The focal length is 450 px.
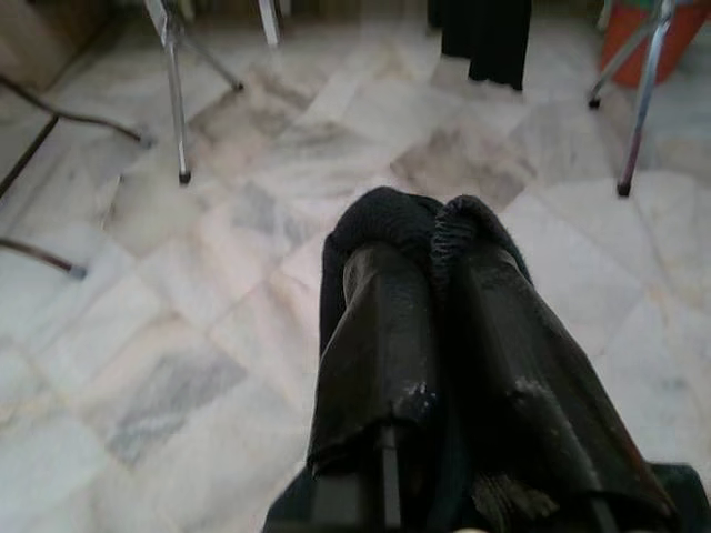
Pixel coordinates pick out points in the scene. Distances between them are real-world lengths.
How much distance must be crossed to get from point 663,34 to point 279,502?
117.9cm

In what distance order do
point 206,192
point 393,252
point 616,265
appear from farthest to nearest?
1. point 206,192
2. point 616,265
3. point 393,252

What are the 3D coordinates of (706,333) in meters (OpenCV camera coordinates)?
(0.651, 0.136, 0.832)

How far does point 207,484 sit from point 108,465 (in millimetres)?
184

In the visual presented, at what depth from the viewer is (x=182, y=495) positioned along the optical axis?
2.384 ft

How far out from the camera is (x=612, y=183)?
42.36 inches

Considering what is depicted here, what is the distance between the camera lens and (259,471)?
74.0 cm

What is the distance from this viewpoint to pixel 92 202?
46.83 inches

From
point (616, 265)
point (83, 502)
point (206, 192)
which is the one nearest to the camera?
point (83, 502)

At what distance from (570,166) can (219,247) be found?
0.886m

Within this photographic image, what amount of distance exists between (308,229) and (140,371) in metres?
0.463

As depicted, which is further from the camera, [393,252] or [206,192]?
[206,192]

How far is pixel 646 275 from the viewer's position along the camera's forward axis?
0.912 meters

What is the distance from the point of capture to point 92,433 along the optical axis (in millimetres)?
801

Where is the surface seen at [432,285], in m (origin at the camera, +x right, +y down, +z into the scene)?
(0.012, 0.004, 0.072)

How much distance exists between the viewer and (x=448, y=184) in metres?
1.118

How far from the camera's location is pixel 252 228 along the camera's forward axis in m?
1.079

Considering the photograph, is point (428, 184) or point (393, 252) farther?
point (428, 184)

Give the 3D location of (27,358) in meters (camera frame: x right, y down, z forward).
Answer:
(-0.665, 0.197, 0.903)

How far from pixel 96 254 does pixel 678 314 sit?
126.1 cm

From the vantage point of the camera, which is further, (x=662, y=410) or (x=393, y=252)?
(x=662, y=410)

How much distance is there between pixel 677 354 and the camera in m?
0.812

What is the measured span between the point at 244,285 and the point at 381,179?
1.448ft
